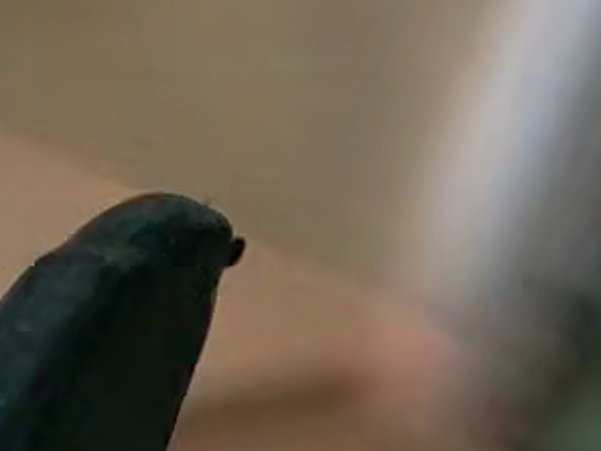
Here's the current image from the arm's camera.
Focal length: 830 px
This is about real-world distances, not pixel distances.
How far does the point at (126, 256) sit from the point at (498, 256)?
About 0.749 m.
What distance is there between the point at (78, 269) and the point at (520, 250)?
About 0.724 m apart.
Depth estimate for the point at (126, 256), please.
Estimated at 0.079 m.
